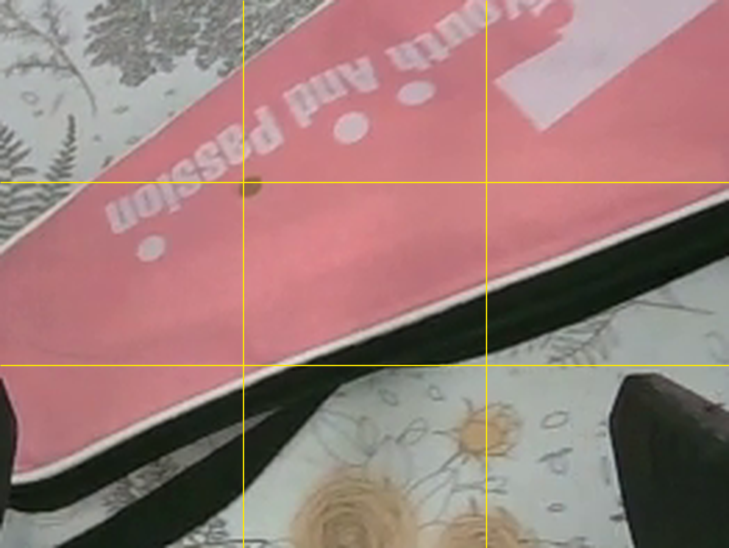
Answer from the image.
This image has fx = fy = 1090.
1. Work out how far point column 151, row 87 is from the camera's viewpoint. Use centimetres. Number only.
42.9
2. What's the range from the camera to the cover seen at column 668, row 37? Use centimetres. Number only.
34.4
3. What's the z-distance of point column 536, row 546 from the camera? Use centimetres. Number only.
33.7
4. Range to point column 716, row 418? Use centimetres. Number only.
12.5
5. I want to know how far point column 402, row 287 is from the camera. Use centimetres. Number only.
33.6
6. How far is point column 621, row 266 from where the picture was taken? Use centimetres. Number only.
33.5
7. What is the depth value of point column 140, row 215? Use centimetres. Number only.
37.2
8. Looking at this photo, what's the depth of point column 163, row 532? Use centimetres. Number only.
36.5
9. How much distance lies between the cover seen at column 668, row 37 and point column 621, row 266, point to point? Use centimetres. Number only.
7.4
